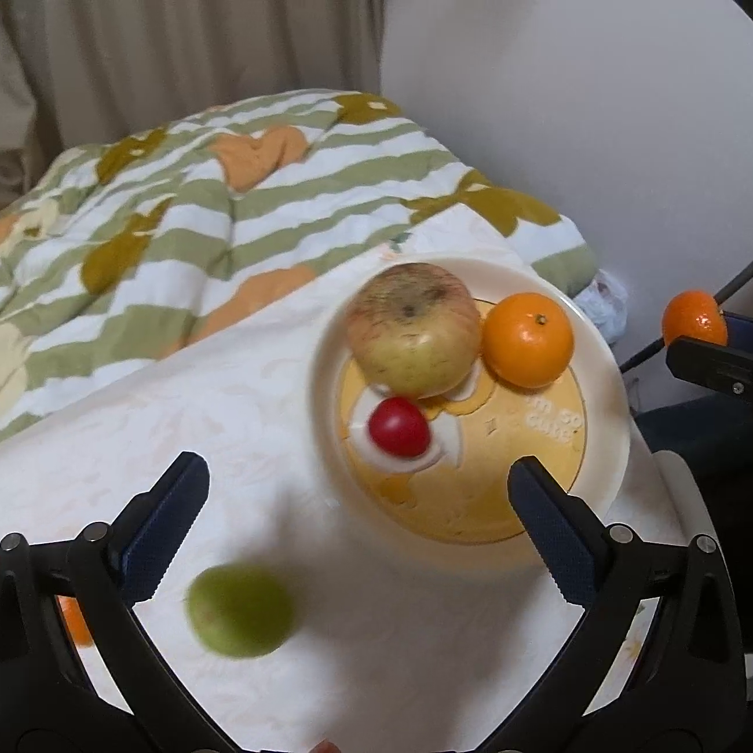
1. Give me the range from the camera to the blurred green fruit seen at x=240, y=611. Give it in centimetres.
11.6 centimetres
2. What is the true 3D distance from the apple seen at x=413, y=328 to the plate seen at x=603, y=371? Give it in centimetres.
14.0 centimetres
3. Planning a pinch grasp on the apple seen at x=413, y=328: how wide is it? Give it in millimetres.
65 millimetres
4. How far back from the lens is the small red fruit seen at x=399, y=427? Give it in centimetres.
17.3 centimetres
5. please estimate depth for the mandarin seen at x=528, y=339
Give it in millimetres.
179 millimetres
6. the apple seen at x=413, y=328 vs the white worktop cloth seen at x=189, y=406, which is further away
The white worktop cloth
